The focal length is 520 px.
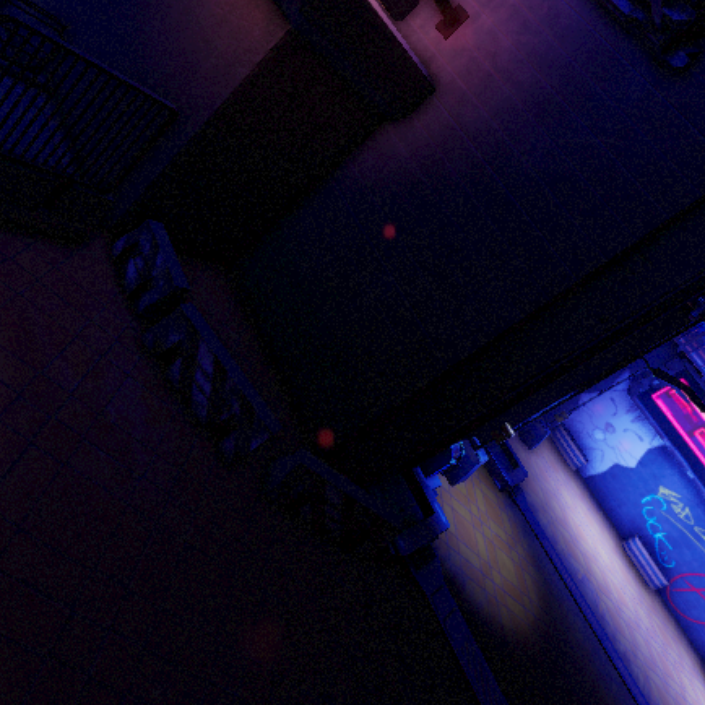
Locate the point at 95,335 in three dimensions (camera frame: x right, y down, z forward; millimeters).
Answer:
(-3741, -275, 7639)

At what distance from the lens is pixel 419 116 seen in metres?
9.45

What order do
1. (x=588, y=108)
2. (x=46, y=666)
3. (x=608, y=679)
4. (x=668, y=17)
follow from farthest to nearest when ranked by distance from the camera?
(x=608, y=679) → (x=588, y=108) → (x=668, y=17) → (x=46, y=666)

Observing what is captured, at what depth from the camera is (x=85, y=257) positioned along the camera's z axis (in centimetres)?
838

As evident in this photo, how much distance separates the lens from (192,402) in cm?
823

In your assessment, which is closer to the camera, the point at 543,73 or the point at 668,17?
the point at 668,17

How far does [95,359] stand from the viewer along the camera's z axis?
740cm

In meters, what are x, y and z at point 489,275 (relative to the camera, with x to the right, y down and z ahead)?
(2.31, -1.32, 8.63)

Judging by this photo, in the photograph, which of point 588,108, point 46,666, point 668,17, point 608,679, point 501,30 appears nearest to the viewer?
point 46,666

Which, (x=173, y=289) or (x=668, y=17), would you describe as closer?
(x=668, y=17)

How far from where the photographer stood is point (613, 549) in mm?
23206

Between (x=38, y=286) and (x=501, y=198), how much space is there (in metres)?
7.23

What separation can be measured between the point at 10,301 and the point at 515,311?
23.9ft

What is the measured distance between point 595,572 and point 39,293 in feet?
65.4

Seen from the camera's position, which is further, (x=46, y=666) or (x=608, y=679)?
(x=608, y=679)

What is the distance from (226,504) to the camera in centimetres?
777

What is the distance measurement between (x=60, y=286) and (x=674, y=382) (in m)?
12.4

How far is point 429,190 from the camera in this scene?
9276 mm

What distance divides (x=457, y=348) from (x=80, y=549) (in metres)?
6.03

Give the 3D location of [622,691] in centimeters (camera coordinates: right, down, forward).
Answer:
(756, 938, 1500)

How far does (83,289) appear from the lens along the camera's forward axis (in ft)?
26.1

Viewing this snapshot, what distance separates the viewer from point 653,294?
7772 mm

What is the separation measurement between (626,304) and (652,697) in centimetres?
1494
